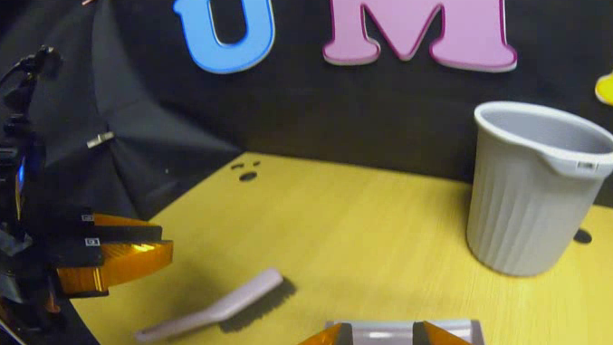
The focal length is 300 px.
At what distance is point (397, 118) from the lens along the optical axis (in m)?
0.56

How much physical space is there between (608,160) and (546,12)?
290 mm

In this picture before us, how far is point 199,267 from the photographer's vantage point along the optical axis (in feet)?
1.71

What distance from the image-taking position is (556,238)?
0.881 feet

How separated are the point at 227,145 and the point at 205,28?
414mm

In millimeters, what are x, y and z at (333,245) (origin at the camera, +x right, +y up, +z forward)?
(46, -150, 506)

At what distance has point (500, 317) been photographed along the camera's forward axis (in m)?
0.29

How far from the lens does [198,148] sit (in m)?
0.87

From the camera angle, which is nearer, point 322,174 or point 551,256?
point 551,256

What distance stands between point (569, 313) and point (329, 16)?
0.70 meters

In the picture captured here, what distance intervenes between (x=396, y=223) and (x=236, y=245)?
32.2 centimetres

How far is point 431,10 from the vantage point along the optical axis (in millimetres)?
368

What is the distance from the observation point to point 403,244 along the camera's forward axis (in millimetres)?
472

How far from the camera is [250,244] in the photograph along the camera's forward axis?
55.3cm

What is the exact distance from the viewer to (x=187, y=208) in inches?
28.97

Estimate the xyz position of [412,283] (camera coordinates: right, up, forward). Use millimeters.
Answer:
(158, -195, 393)

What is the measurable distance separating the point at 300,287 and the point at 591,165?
451 mm

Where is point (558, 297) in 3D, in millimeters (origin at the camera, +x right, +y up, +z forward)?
(373, -213, 275)

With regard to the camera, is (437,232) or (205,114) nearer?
(437,232)

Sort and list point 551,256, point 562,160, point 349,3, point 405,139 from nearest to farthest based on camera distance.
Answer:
1. point 562,160
2. point 551,256
3. point 349,3
4. point 405,139

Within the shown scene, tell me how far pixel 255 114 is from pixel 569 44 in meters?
0.71

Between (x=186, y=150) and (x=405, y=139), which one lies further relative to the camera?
(x=186, y=150)

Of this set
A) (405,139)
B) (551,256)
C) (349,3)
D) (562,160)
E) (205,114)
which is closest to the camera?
(562,160)
